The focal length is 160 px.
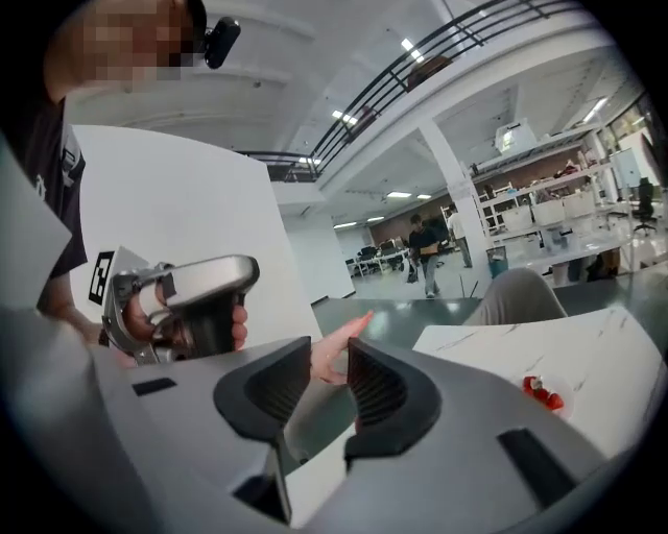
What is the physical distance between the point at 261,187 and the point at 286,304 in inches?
35.52

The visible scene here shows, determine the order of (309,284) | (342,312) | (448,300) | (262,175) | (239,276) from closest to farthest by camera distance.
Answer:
(239,276)
(262,175)
(448,300)
(342,312)
(309,284)

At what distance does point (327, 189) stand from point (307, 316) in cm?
290.9

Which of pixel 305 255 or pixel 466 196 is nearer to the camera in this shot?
pixel 466 196

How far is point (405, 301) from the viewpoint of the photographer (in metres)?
2.708

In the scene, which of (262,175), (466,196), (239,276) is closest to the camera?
(239,276)

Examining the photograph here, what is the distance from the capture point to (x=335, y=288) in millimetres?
4803

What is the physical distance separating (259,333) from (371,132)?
2.849 meters

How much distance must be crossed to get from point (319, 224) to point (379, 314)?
326.6 centimetres

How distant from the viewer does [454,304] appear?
1870 mm

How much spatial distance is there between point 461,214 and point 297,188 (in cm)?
291.5

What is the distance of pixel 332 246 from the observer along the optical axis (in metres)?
4.927

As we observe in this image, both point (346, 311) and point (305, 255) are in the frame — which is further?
point (305, 255)

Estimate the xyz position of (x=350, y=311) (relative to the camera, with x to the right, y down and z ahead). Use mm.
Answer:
(364, 1001, 3182)

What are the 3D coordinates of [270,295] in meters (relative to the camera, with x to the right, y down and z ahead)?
(-0.405, 0.212, 0.979)

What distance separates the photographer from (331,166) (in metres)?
2.796

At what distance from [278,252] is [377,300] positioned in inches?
106.18

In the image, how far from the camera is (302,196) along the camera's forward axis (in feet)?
10.148

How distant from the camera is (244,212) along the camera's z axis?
3.169 ft

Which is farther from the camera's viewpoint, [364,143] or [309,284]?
[309,284]

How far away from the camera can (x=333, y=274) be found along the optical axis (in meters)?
4.829

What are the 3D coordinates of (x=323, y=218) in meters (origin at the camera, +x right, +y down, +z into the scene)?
(-0.307, -1.425, 4.864)

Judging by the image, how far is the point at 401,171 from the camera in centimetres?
319.0
